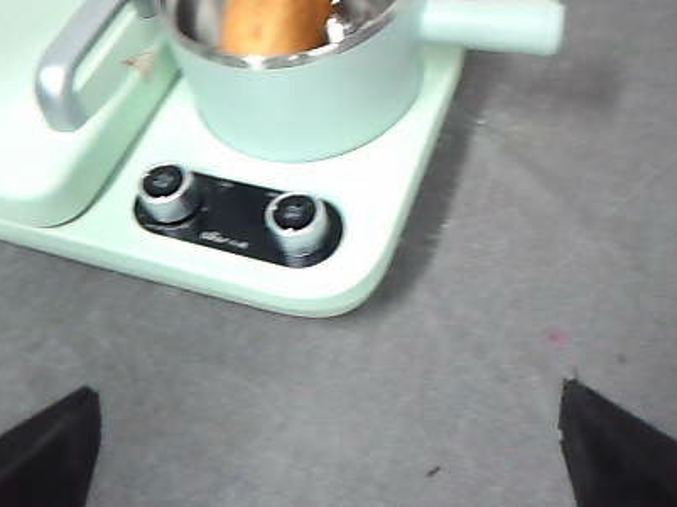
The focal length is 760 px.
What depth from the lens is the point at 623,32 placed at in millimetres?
575

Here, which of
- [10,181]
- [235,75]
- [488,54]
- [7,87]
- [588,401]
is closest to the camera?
[588,401]

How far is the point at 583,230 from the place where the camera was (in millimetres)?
481

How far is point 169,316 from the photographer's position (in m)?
0.483

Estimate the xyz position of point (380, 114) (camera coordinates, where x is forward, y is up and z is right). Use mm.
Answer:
(457, 84, 26)

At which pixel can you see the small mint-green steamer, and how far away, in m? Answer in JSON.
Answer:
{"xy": [297, 76], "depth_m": 0.409}

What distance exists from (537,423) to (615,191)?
0.553 ft

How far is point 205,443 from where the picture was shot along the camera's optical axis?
433 millimetres

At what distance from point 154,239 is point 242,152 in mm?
79

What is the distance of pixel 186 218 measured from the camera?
17.75 inches

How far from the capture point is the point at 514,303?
0.459 metres

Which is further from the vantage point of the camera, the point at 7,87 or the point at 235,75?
the point at 7,87

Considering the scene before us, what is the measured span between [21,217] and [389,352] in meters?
0.235

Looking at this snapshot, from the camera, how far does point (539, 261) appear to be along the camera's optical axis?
472 millimetres

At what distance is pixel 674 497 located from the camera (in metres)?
0.089

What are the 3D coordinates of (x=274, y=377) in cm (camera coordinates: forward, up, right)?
(45.0, -7.3, -3.8)

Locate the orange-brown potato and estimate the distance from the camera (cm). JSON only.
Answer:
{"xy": [276, 2], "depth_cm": 42.8}

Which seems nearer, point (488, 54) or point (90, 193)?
point (90, 193)

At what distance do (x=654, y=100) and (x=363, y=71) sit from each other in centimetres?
23.4
